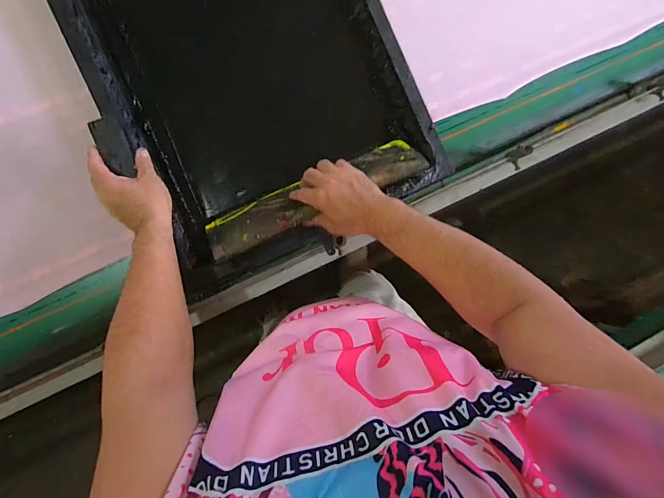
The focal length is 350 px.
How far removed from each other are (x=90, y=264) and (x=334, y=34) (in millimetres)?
611

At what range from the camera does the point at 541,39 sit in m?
0.741

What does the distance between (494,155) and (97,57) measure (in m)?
0.754

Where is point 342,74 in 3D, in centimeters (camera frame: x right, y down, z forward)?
(2.0, -33.6, 66.9)

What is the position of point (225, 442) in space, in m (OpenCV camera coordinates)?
(-0.093, 0.169, 0.303)

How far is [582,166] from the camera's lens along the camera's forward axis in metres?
1.661

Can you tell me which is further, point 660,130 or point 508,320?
point 660,130

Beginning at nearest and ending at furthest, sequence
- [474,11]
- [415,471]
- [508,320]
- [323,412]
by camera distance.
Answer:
[415,471] < [323,412] < [508,320] < [474,11]

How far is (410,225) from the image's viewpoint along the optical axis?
1.563ft

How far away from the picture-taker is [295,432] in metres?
0.299

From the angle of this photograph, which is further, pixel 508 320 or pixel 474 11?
pixel 474 11

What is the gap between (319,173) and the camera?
1.778ft

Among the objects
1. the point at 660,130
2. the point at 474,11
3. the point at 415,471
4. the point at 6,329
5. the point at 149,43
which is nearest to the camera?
the point at 415,471

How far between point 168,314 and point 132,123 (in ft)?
1.157

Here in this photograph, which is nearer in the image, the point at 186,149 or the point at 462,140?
the point at 186,149

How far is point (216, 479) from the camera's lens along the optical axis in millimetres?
270

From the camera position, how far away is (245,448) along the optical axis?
29.3cm

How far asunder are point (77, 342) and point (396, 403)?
1.915ft

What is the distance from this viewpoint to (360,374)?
0.354 metres

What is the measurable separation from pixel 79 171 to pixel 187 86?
0.242 m

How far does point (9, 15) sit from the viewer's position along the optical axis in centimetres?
56.4

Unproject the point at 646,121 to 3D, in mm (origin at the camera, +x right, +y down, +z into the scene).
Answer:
(1459, -592, 1616)

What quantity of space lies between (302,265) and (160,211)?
25.7 centimetres
